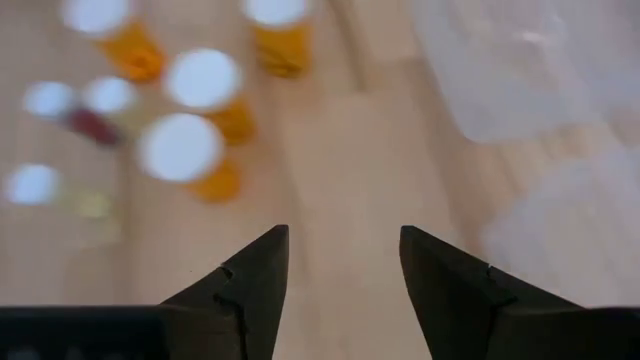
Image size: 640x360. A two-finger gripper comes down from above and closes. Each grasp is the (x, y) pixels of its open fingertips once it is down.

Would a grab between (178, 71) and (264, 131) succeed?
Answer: Yes

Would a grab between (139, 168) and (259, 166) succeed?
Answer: Yes

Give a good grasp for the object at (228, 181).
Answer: [[160, 105], [261, 142]]

